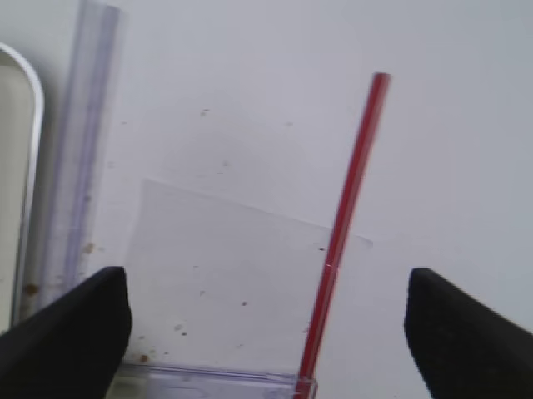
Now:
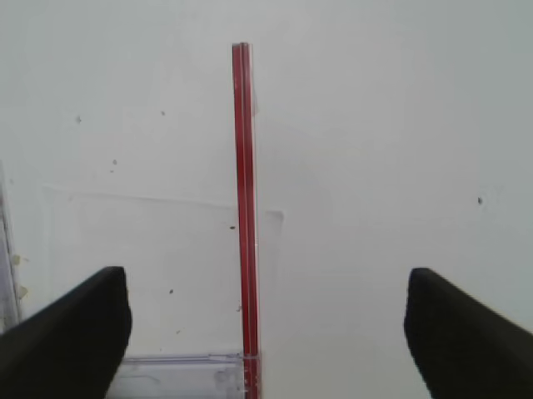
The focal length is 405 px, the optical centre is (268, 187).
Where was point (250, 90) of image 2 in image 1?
[374, 117]
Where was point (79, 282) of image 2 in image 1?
[149, 280]
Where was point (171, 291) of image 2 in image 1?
[243, 303]
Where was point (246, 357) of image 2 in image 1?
[301, 380]
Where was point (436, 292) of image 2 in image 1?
on the gripper
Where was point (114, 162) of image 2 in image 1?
[221, 162]
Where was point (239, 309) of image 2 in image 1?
[305, 331]
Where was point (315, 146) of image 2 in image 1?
[419, 184]
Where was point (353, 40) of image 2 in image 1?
[479, 92]
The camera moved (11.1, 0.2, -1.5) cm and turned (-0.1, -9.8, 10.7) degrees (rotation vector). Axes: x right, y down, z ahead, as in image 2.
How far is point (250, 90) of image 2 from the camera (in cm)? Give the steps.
Match in image 1: (374, 117)
Lens distortion: small
Corrected for the turn = (374, 117) rotated by (0.1, 9.8, -10.7) degrees = (436, 86)
Parallax in x = 436 − 250 = 186 px
Pixels from centre = 436 − 268 = 168 px
Depth = (focal length × move right − pixels from centre × move ahead) ÷ parallax = (405 × 11.1 − 168 × (-1.5)) ÷ 186 = (4495.5 − (-252)) ÷ 186 = 4747.5 ÷ 186 = 25.5 cm
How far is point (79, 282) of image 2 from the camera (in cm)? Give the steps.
Match in image 1: (149, 280)
Lens distortion: small
Corrected for the turn = (149, 280) rotated by (0.1, 9.8, -10.7) degrees = (239, 290)
Parallax in x = 239 − 79 = 160 px
Pixels from centre = 239 − 268 = -29 px
Depth = (focal length × move right − pixels from centre × move ahead) ÷ parallax = (405 × 11.1 − (-29) × (-1.5)) ÷ 160 = (4495.5 − 43.5) ÷ 160 = 4452 ÷ 160 = 27.8 cm
